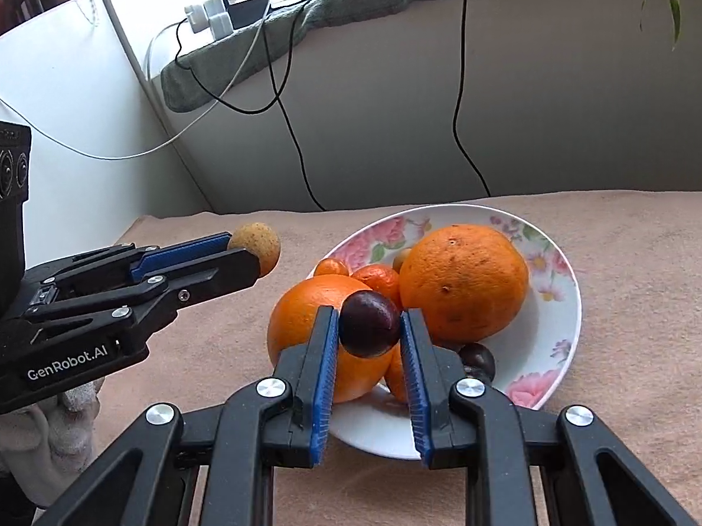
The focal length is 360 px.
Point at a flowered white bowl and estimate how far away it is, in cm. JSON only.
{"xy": [534, 350], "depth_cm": 17.1}
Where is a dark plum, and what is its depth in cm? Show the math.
Location: (370, 323)
Edge pixels: (369, 290), (369, 357)
Apparent span = 357 - 290 = 67 px
True span ≈ 2.3 cm
Depth = focal length × true span / apparent span = 360 × 2.3 / 67 = 12.4 cm
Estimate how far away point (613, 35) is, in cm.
27.9
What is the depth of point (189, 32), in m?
0.532
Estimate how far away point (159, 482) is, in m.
0.047
